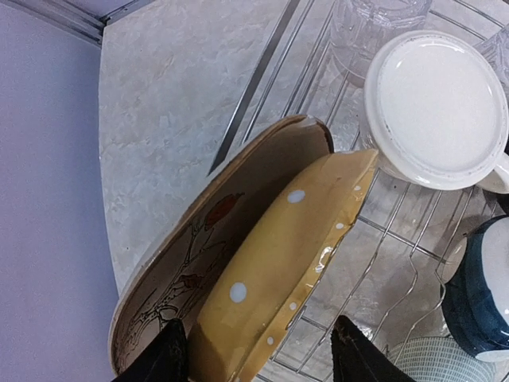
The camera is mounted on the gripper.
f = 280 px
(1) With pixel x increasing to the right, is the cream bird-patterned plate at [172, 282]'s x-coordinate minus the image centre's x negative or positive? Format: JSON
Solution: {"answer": "negative"}
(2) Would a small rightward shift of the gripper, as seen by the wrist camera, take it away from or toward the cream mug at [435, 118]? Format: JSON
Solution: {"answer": "toward"}
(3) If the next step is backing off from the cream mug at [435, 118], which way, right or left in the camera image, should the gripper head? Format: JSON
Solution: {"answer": "left"}
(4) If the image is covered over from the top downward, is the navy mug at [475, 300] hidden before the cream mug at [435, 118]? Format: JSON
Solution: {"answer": "no"}
